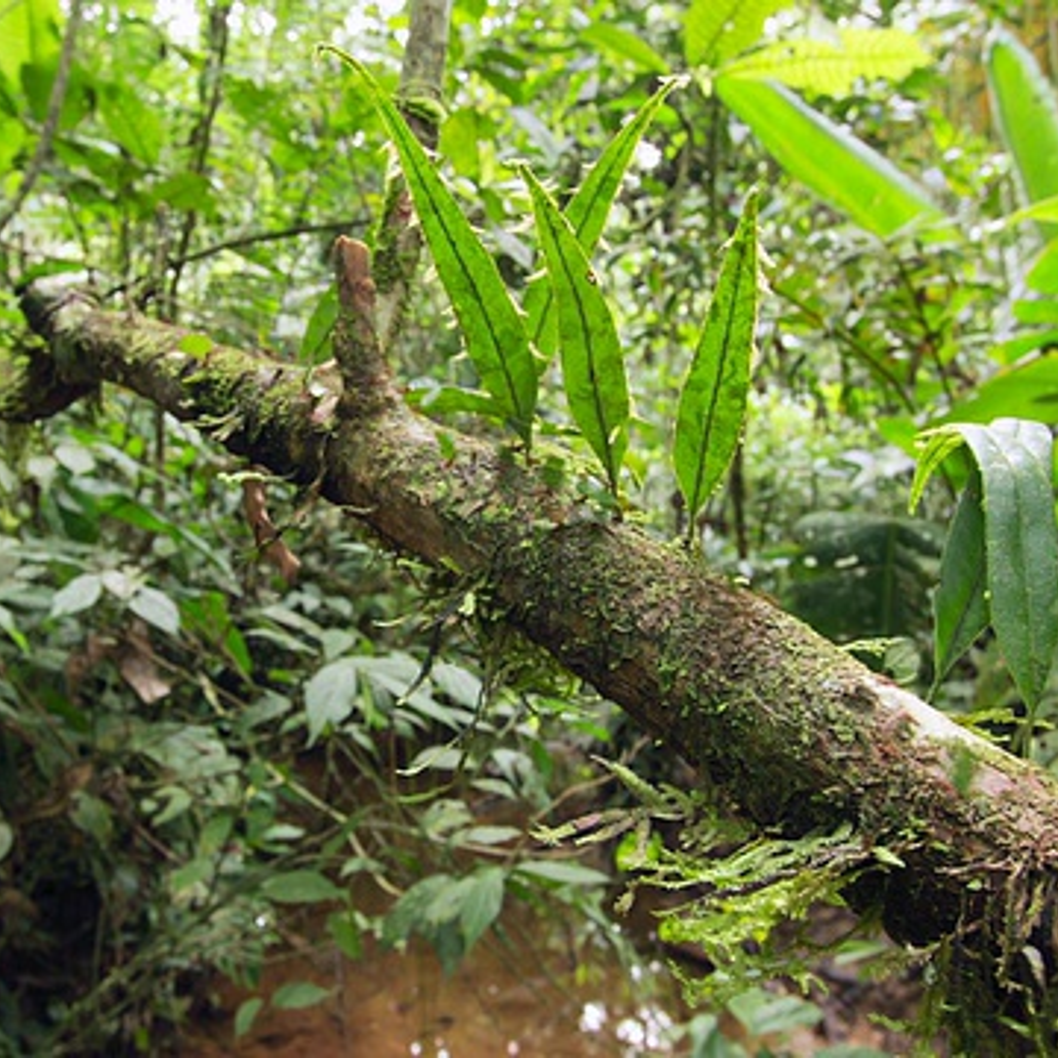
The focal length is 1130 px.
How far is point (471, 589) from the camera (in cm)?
44.5
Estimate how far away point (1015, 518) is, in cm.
37.7
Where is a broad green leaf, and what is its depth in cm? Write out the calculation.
Location: (462, 271)
Opposite edges: (333, 48), (530, 442)
Apparent size = √((530 - 333)² + (442 - 48)²) = 441 px
True size ≈ 17.0 cm
Depth = focal length · true size / apparent size = 1130 · 17.0 / 441 = 43.6 cm
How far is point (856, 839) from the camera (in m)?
0.351
